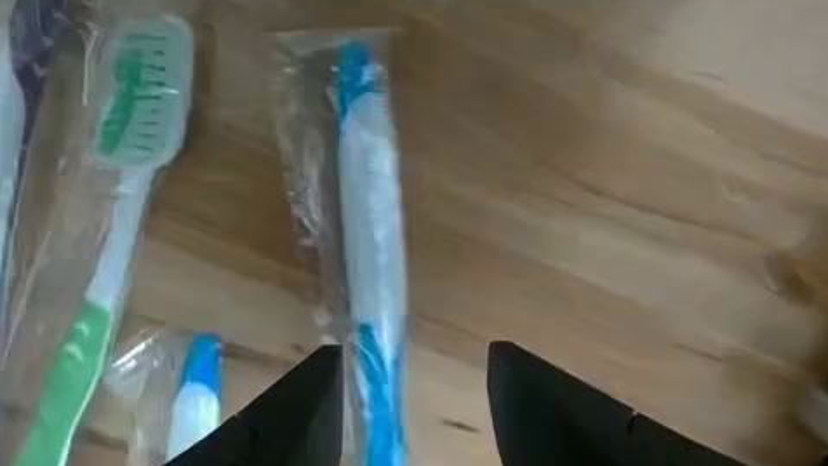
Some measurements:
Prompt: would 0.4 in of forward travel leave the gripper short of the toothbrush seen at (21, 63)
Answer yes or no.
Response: yes

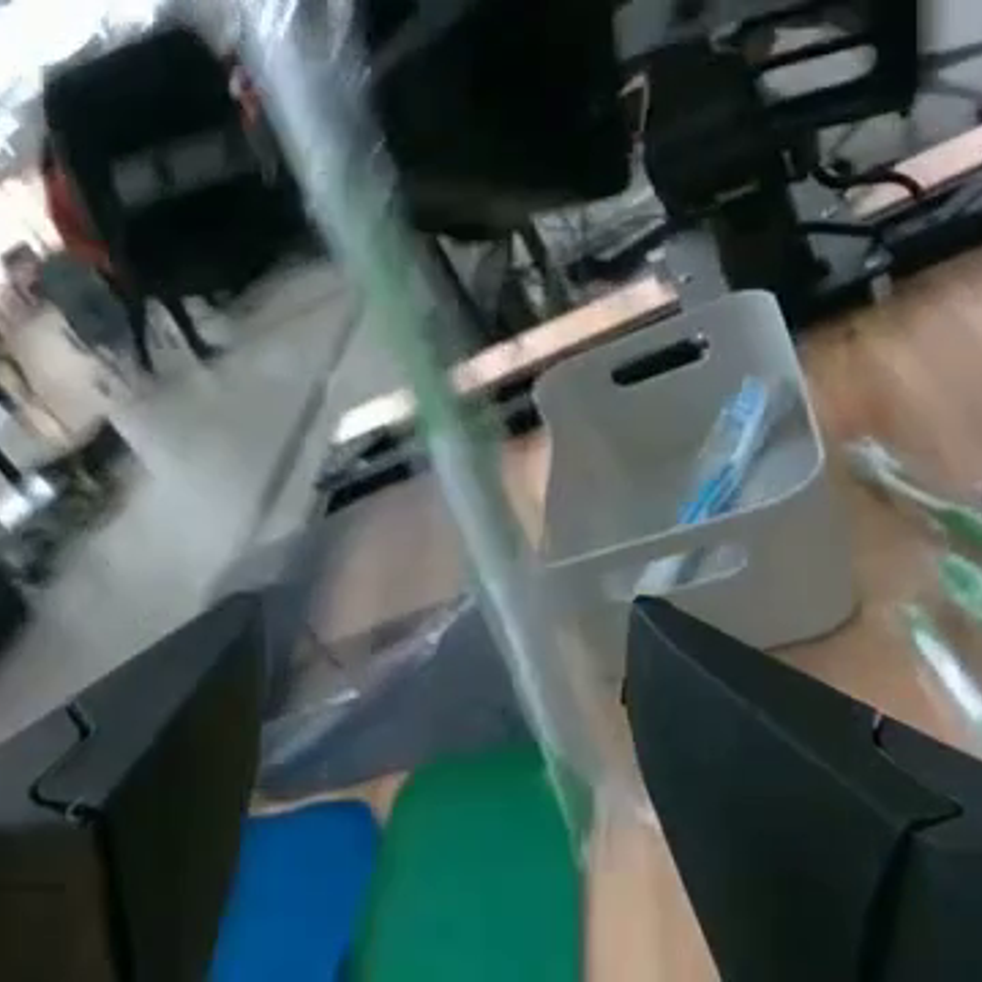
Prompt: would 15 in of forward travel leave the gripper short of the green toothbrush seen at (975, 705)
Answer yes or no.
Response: no

